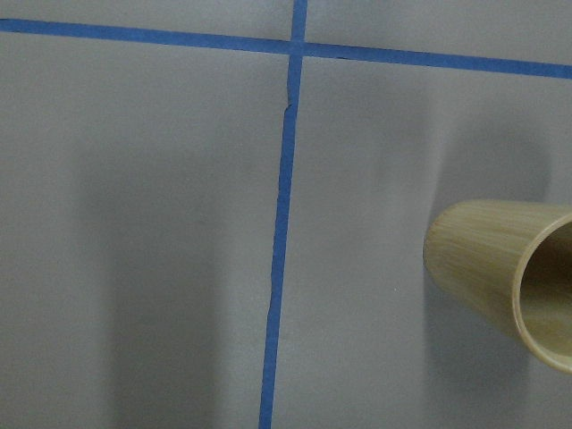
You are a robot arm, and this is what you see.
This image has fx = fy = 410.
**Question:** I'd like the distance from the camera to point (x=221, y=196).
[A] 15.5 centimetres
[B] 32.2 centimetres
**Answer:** B

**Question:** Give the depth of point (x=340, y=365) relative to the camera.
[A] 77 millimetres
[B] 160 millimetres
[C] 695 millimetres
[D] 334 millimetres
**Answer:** D

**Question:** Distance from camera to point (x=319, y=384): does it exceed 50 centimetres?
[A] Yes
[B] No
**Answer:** B

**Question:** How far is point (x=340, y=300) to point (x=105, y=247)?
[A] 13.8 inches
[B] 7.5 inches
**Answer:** B

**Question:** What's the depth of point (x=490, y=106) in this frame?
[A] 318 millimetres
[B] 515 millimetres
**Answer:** A

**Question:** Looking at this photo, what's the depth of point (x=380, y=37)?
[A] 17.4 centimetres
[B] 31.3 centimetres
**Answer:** B

